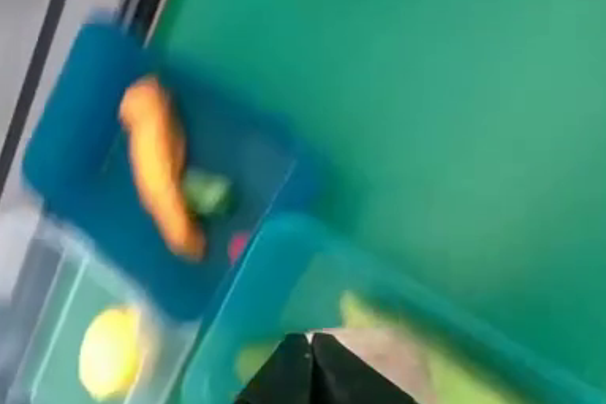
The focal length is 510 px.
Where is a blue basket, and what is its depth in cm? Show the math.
Location: (244, 146)
Opposite edges: (60, 75), (240, 232)
Size in pixels = √((240 - 60)² + (232 - 75)²) = 239 px
Actual size ≈ 17.3 cm
Depth = focal length · actual size / size in pixels = 510 · 17.3 / 239 = 36.9 cm
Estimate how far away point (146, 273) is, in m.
0.373
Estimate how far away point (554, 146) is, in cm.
27.5
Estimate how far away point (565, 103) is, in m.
0.272
